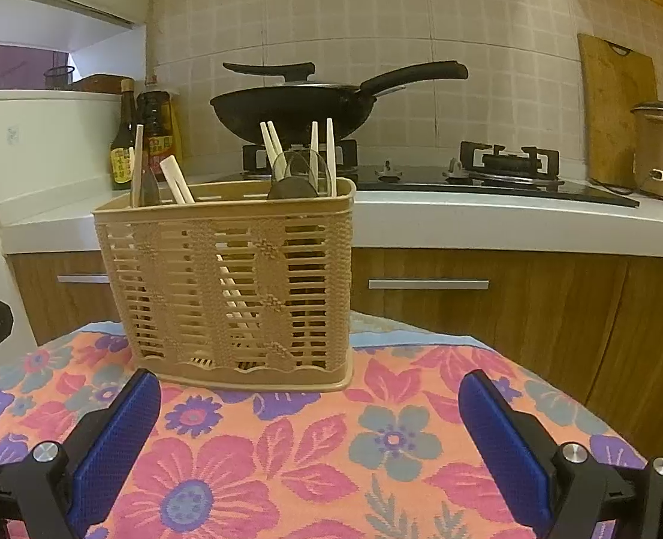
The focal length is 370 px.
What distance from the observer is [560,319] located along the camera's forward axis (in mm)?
430

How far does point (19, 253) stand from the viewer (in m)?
0.47

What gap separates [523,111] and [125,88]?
40.70 inches

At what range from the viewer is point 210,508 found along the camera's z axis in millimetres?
166

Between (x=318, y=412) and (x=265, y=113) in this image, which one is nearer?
(x=318, y=412)

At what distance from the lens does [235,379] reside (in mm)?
267

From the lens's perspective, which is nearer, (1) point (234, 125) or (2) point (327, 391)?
(2) point (327, 391)

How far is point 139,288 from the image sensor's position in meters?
0.24

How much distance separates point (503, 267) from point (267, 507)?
1.198ft

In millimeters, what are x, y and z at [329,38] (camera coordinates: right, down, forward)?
(2, -618, 844)

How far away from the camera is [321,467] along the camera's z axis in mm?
199

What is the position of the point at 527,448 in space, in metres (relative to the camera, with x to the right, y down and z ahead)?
(0.043, 0.038, 0.065)

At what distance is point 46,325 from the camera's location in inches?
20.77

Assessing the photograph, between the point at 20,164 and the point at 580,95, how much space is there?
1.39m

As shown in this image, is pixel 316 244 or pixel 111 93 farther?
pixel 111 93

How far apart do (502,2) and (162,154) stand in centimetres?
102.2

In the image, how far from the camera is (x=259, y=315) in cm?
24.5

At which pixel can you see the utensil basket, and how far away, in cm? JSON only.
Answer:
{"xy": [228, 284], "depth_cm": 23.6}
